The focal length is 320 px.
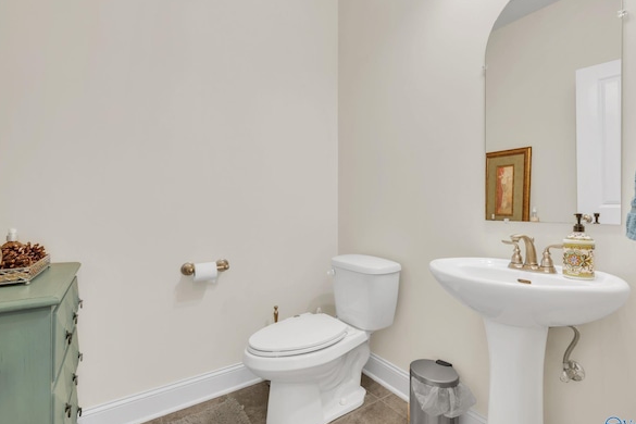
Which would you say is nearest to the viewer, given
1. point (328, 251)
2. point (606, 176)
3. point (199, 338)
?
point (606, 176)

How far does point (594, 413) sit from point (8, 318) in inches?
72.0

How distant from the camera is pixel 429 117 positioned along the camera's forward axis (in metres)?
1.62

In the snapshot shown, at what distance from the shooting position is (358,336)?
5.43 ft

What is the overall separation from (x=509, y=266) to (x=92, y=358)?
73.9 inches

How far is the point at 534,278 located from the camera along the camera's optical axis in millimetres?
1090

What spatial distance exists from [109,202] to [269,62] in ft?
3.98

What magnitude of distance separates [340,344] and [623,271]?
3.68 feet

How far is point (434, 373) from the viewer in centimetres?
142

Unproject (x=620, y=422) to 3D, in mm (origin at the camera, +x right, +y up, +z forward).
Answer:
(988, -686, 1034)

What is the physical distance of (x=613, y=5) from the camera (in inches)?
40.8

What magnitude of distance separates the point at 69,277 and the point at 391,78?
180cm

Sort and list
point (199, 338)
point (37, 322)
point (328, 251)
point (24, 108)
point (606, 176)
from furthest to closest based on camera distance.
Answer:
point (328, 251)
point (199, 338)
point (24, 108)
point (606, 176)
point (37, 322)

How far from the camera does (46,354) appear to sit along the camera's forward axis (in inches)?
35.1

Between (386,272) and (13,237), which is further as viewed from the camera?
(386,272)

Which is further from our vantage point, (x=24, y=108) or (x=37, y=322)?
(x=24, y=108)

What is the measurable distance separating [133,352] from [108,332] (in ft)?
0.54

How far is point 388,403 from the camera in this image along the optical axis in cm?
174

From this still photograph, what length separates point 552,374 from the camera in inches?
46.8

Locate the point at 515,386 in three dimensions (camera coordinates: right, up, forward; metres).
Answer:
(0.68, -0.59, 1.09)

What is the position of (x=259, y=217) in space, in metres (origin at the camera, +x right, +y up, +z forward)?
(-0.36, -0.04, 1.98)

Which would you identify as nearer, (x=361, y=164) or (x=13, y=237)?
(x=13, y=237)

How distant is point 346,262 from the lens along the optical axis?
1.80 m
